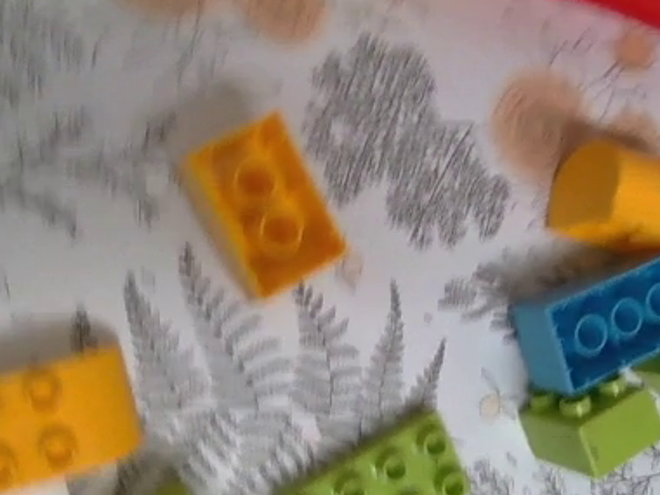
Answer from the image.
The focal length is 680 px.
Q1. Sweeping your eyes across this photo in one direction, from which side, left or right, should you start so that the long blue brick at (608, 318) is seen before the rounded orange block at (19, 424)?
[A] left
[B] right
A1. [B] right

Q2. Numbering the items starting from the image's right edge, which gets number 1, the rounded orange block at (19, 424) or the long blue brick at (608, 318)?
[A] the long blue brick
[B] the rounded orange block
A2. [A] the long blue brick

